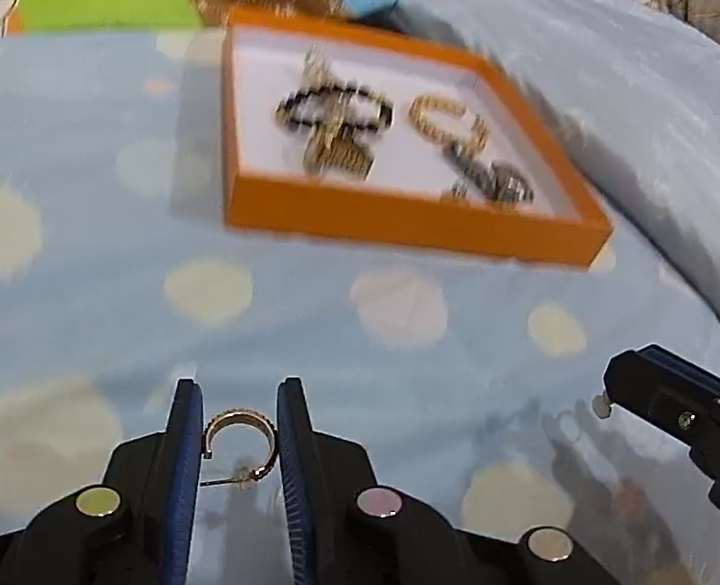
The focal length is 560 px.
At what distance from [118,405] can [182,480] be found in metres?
0.098

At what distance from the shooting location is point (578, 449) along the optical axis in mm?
218

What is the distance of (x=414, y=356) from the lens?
224 millimetres

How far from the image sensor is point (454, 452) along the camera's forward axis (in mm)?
199

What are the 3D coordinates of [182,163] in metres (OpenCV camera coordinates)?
(-0.086, -0.064, 0.262)

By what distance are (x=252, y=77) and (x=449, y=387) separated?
24.0cm

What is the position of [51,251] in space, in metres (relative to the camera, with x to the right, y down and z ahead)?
(-0.121, -0.015, 0.198)

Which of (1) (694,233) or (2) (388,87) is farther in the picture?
(2) (388,87)

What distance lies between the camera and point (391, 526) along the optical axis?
7.5 centimetres

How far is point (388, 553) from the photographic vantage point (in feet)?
0.242

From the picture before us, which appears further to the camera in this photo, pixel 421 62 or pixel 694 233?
pixel 421 62

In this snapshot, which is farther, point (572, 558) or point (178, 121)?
point (178, 121)

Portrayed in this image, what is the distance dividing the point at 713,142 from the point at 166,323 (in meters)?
0.562

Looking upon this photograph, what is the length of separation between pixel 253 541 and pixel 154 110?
236 millimetres

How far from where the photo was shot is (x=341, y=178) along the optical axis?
0.294 meters

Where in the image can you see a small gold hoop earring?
(235, 437)

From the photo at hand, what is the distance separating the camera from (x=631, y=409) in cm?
17.7

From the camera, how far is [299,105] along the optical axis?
1.089ft
